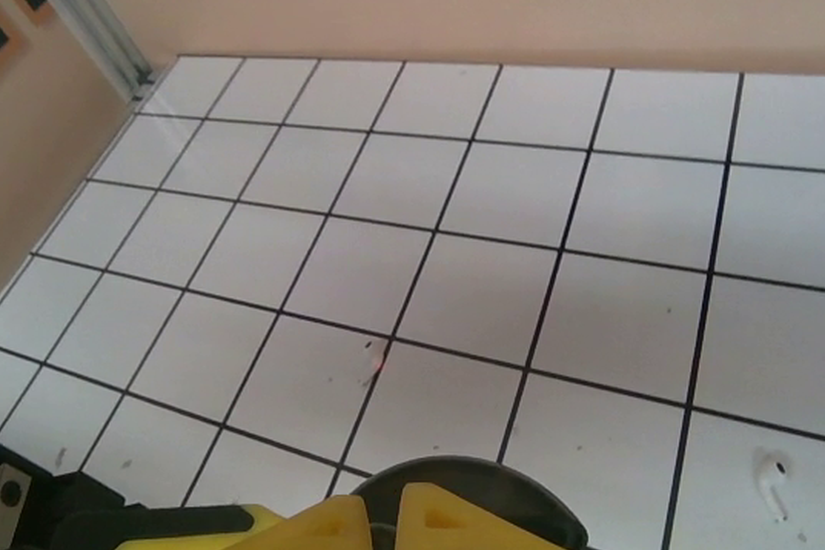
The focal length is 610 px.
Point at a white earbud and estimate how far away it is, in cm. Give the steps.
Location: (768, 473)
Opposite edges: (771, 455), (771, 513)
Apparent size = 513 - 455 = 58 px
Real size ≈ 3.2 cm
Distance = focal length * real size / apparent size = 610 * 3.2 / 58 = 33.7 cm
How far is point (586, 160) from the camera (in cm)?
48.7
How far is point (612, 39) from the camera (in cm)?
51.8
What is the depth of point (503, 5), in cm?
52.8
